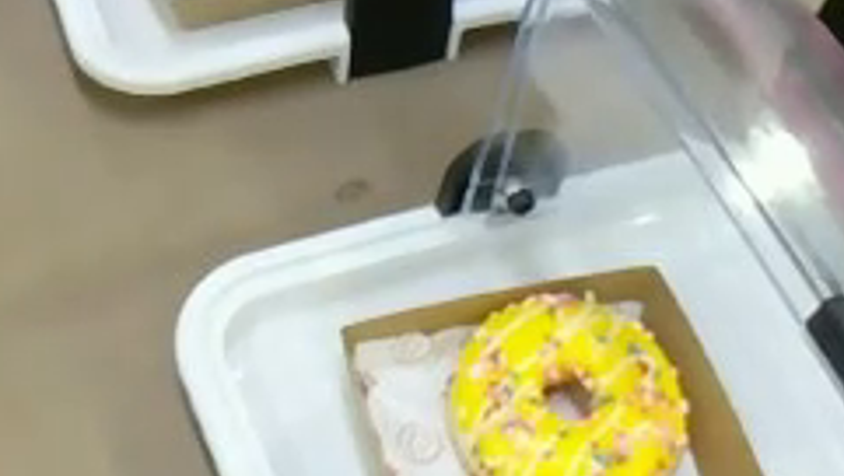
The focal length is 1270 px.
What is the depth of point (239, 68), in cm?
56.9
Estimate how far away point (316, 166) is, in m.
0.58
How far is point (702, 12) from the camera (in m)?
0.40
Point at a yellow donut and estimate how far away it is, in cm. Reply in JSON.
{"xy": [593, 463], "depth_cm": 48.2}
